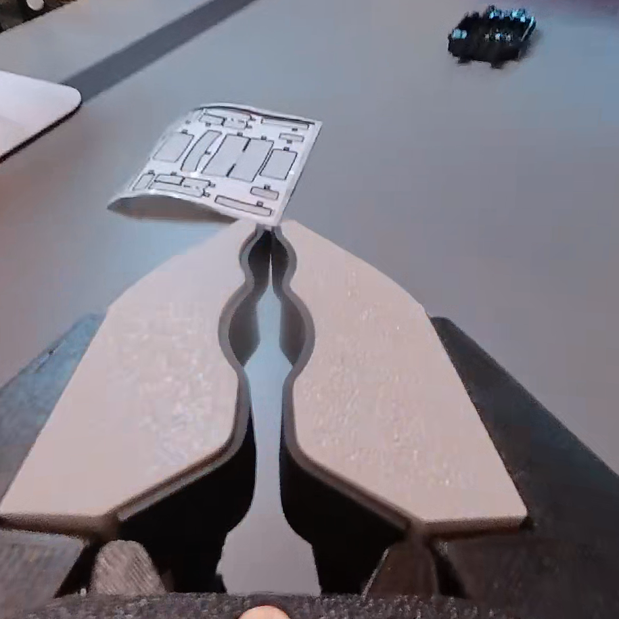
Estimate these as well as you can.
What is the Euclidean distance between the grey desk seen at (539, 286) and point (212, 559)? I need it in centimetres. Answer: It comes to 17.6 centimetres.
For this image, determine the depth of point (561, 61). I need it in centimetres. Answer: The camera is 39.1 centimetres from point (561, 61).
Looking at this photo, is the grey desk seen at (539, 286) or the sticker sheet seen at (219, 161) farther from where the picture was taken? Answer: The sticker sheet is further.
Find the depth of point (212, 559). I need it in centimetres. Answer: Close to 17.9 centimetres.
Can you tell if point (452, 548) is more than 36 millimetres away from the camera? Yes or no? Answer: Yes.
